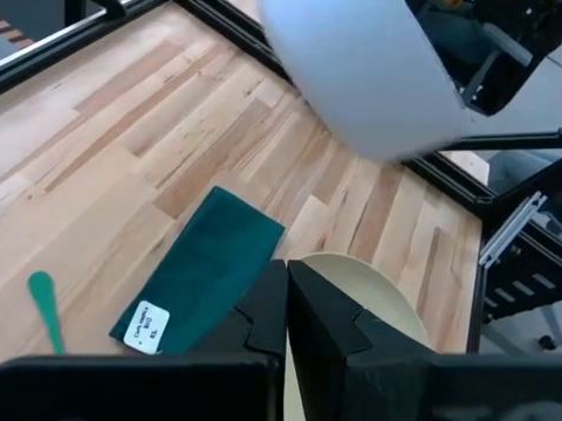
Query: Need the closer of the spot at (211, 50) and the spot at (185, 116) to the camera.
Result: the spot at (185, 116)
Query: what depth is the spot at (530, 98) at
Result: about 3400 mm
Query: What depth does the camera see the spot at (43, 126) at?
Result: about 463 mm
Query: depth of the spot at (330, 192)
Result: about 620 mm
Query: Need depth of the spot at (369, 295) from the camera.
Result: about 530 mm
Query: Guess how far the spot at (410, 82) is from the lens.
Result: about 171 mm
